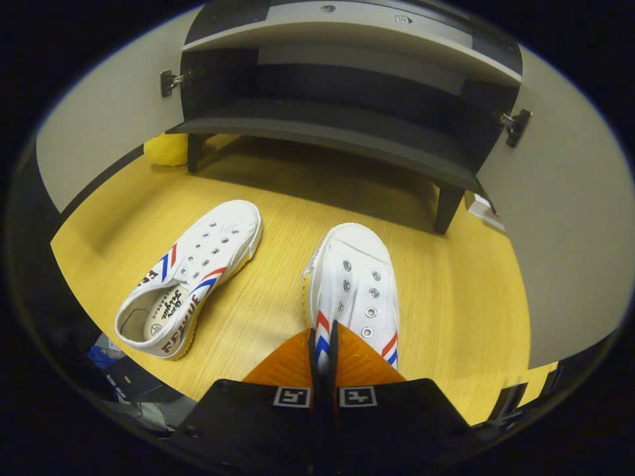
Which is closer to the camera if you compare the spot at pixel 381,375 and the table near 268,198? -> The spot at pixel 381,375
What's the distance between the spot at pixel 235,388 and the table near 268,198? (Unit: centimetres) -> 27.4 centimetres
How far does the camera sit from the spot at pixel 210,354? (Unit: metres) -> 0.152 metres
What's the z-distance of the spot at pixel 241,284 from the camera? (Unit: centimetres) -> 20.6 centimetres
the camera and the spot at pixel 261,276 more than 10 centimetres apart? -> Yes
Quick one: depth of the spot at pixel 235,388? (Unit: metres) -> 0.062 metres
